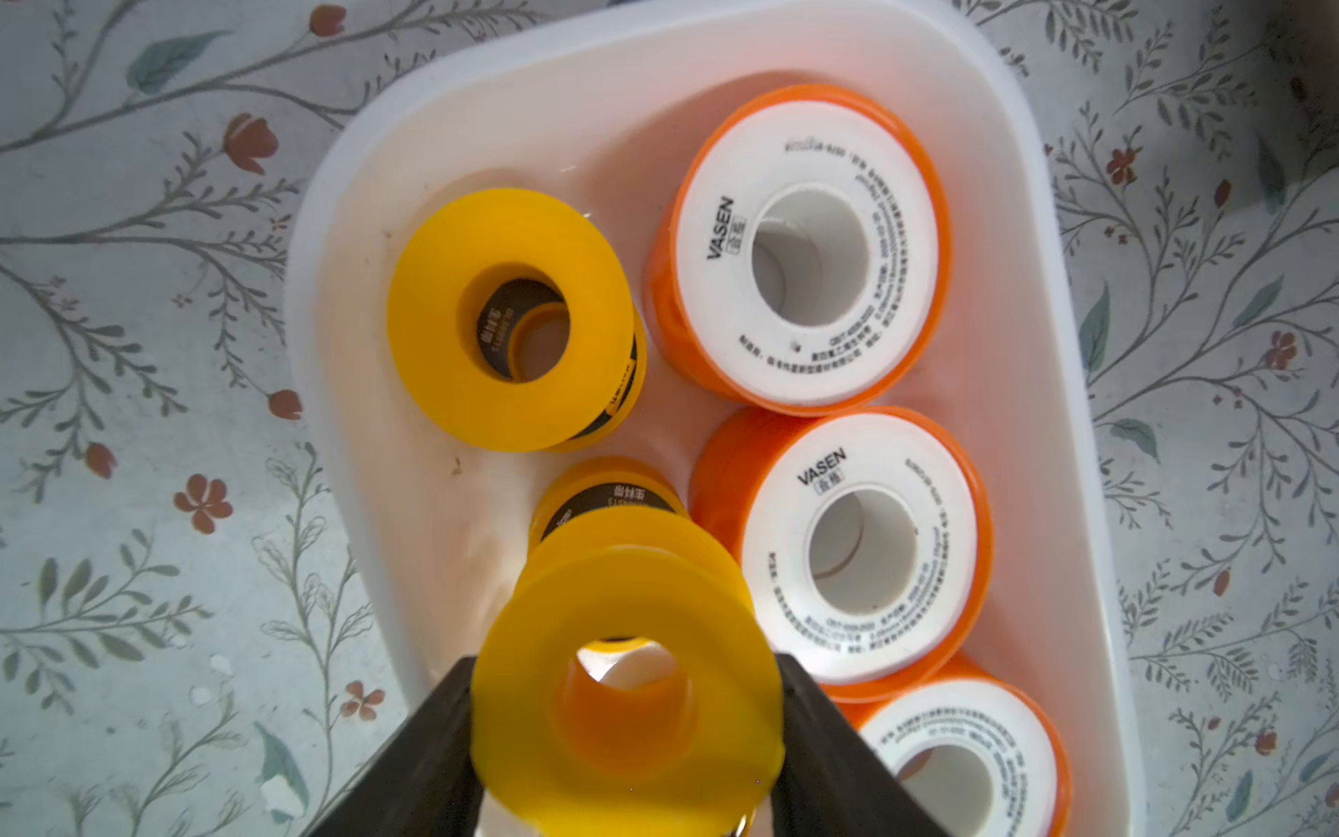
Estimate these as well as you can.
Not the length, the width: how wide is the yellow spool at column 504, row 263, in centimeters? Edge to edge, the yellow spool at column 504, row 263 spans 5.8 centimeters.
